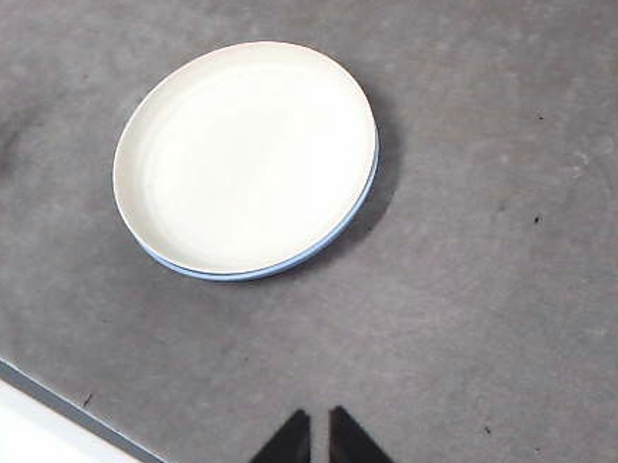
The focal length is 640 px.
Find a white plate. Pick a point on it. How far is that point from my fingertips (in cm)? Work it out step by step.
Where the fingertips would meet: at (321, 429), depth ≈ 12.3 cm
White plate: at (243, 165), depth ≈ 50.1 cm
Ahead = object depth − fingertip depth = 50.1 − 12.3 = 37.8 cm
Right of the fingertips ≈ -5.8 cm
Down from the fingertips ≈ -11.7 cm
Distance = √(ahead² + right² + down²) = √(37.8² + (-5.8)² + (-11.7)²) = 40.0 cm
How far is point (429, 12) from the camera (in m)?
0.551
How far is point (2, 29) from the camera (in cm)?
67.6
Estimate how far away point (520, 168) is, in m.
0.457
